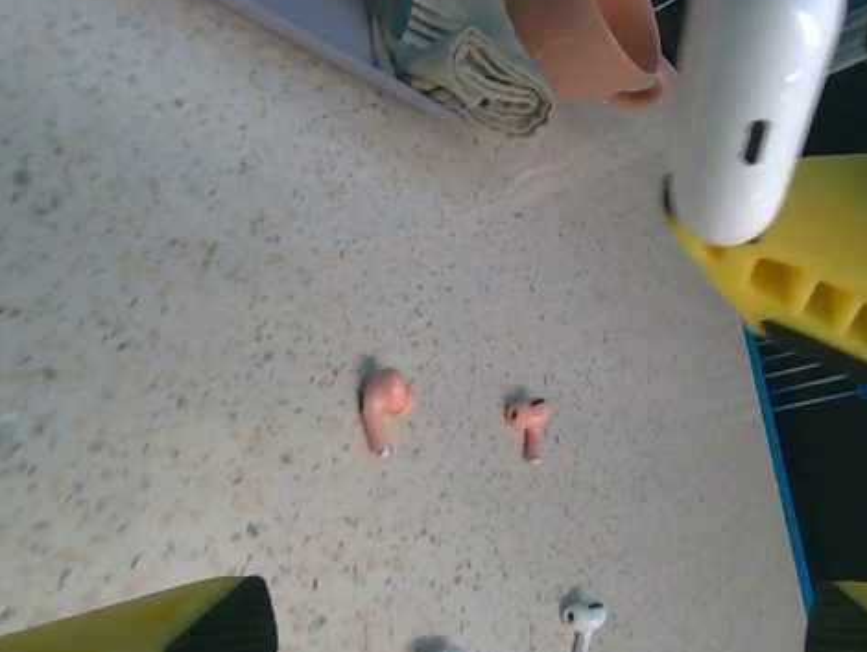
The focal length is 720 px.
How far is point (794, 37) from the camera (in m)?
0.108
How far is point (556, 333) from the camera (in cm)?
41.0
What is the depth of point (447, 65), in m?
0.314
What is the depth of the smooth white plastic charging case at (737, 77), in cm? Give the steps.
Actual span ≈ 2.3 cm
Edges: (678, 67), (819, 92)
Apparent span = √((819 - 678)² + (92 - 67)²) = 143 px
Distance = focal length · actual span / apparent span = 720 · 2.3 / 143 = 11.6 cm
